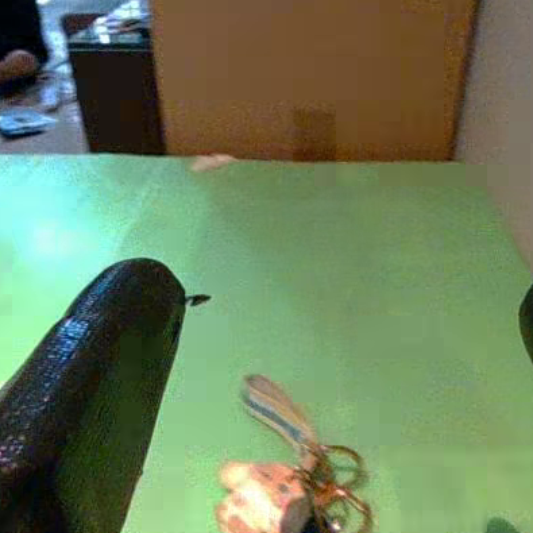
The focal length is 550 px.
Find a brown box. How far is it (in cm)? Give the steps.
Pixel: (258, 61)
Edge pixels: (154, 43), (467, 43)
Apparent span = 467 - 154 = 313 px
Actual span ≈ 31.5 cm
Distance = focal length · actual span / apparent span = 550 · 31.5 / 313 = 55.4 cm
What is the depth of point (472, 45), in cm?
55.7
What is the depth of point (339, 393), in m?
0.31
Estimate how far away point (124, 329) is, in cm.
7.6
